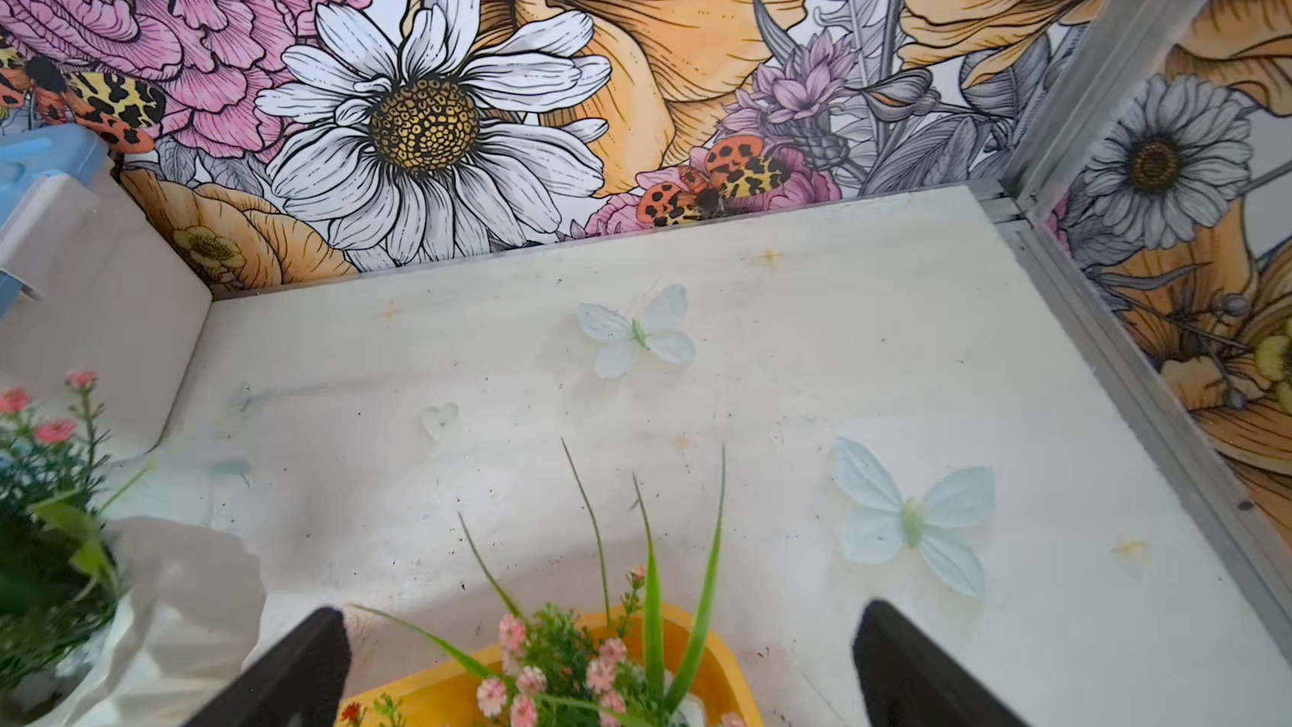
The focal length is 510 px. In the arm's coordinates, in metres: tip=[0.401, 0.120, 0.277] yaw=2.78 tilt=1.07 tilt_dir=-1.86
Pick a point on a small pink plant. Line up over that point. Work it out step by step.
Small pink plant: pixel (495, 690)
Going straight down, the gripper lands at: (644, 673)
Gap right in the picture: about -0.049 m
Gap up in the picture: about -0.006 m
Picture right, in the arm's axes = (cos(yaw), sin(yaw)) = (cos(2.78), sin(2.78)) = (-0.935, 0.354)
Picture up, in the arm's axes = (-sin(yaw), cos(yaw)) = (-0.354, -0.935)
Move = gap right * picture right + gap up * picture up = -0.049 * (-0.935, 0.354) + (-0.006) * (-0.354, -0.935) = (0.048, -0.012) m
Target = tip + move = (0.401, 0.120) + (0.048, -0.012) = (0.449, 0.108) m
Length of the move = sqrt(0.048^2 + (-0.012)^2) = 0.049 m
Lined up before moving (within 0.02 m)? 0.049 >= 0.02, so no
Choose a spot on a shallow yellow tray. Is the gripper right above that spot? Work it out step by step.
Shallow yellow tray: pixel (722, 690)
Going straight down, the gripper lands at: (644, 673)
Gap right in the picture: about 0.034 m
Gap up in the picture: about -0.002 m
Picture right, in the arm's axes = (cos(yaw), sin(yaw)) = (cos(2.78), sin(2.78)) = (-0.935, 0.354)
Picture up, in the arm's axes = (-sin(yaw), cos(yaw)) = (-0.354, -0.935)
Move = gap right * picture right + gap up * picture up = 0.034 * (-0.935, 0.354) + (-0.002) * (-0.354, -0.935) = (-0.031, 0.014) m
Target = tip + move = (0.401, 0.120) + (-0.031, 0.014) = (0.370, 0.134) m
Length of the move = sqrt((-0.031)^2 + 0.014^2) = 0.034 m
Lined up (within 0.02 m)? 0.034 >= 0.02, so no
